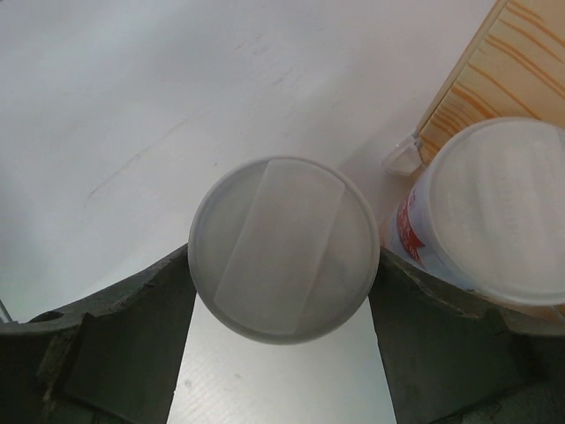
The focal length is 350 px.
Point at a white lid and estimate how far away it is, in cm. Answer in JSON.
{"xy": [283, 243], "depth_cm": 11.6}
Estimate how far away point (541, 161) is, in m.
0.12
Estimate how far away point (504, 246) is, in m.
0.11
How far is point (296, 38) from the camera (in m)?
0.28
